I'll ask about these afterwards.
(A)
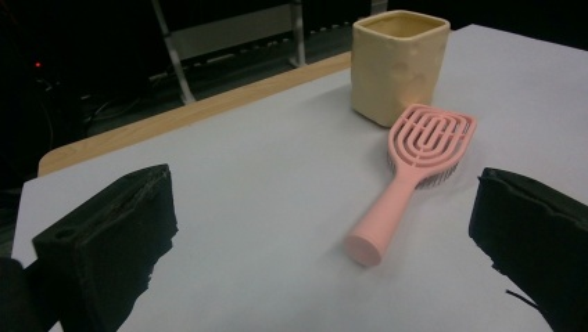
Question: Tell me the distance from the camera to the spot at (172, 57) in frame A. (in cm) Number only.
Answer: 154.0

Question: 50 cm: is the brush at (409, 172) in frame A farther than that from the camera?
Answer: Nope

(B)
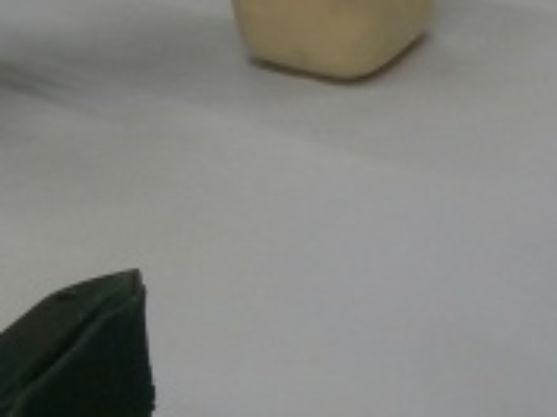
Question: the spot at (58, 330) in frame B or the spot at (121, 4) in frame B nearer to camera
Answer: spot at (58, 330) in frame B

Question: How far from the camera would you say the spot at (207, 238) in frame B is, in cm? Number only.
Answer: 25.4

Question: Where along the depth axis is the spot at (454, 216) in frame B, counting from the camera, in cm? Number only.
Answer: 24.3

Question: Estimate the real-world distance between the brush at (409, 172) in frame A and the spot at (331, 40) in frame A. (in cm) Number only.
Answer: 220.0

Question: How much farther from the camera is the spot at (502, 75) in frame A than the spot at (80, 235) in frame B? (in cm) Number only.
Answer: 17.8

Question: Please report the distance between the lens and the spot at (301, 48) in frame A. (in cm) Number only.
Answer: 184.8

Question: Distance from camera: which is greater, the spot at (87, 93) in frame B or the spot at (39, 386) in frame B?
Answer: spot at (87, 93) in frame B

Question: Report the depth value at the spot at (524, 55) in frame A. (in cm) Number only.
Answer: 48.7

